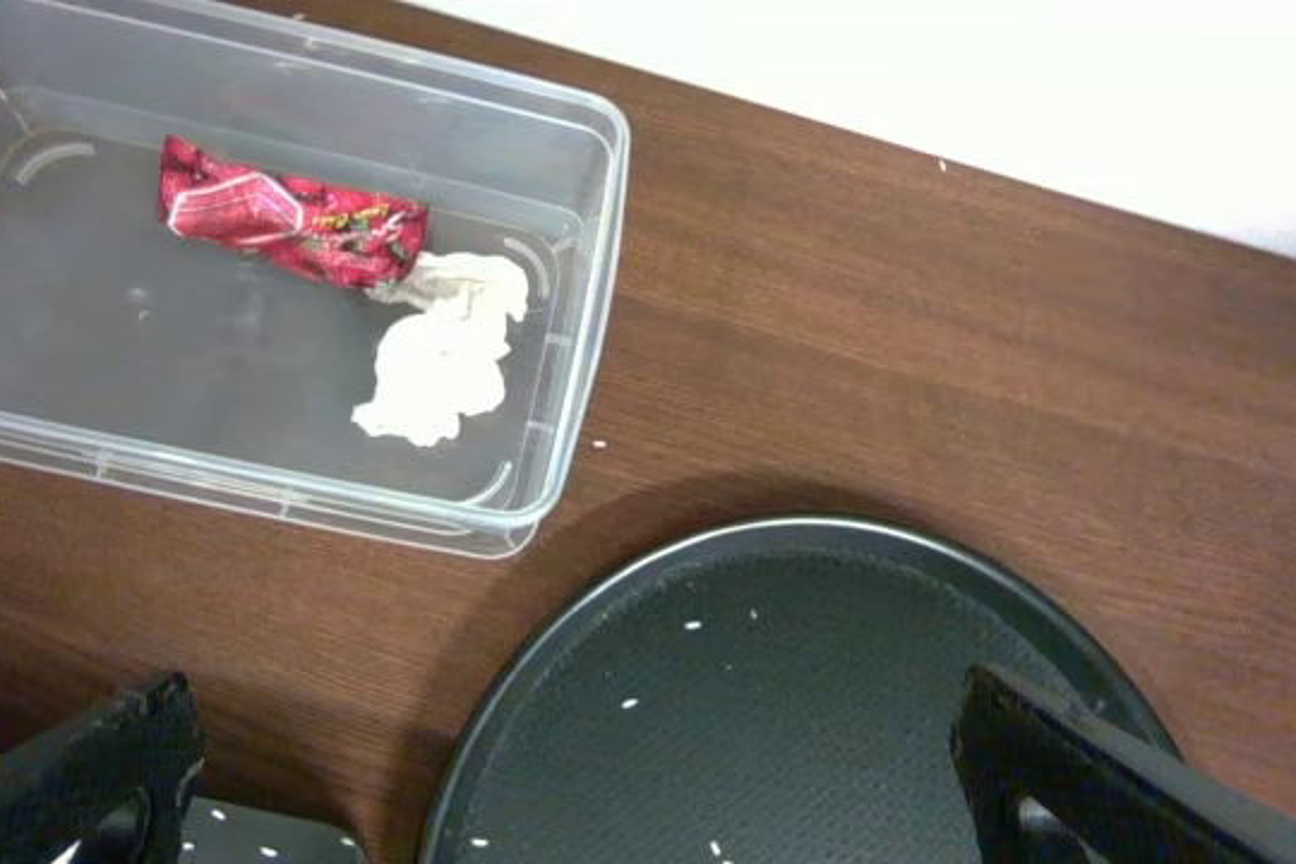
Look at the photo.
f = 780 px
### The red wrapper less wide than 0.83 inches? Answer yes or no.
no

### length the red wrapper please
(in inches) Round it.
Estimated 5 inches.

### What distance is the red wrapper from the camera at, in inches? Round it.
It's about 15 inches away.

